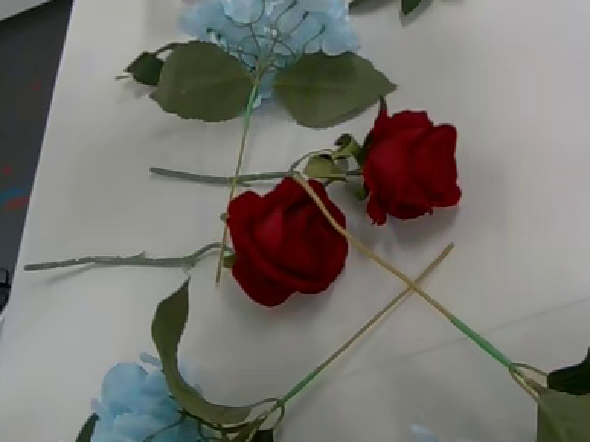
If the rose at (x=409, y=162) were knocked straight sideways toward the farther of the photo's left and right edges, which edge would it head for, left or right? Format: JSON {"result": "left"}
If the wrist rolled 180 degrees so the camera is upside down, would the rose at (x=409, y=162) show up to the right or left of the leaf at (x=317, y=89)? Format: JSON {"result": "left"}
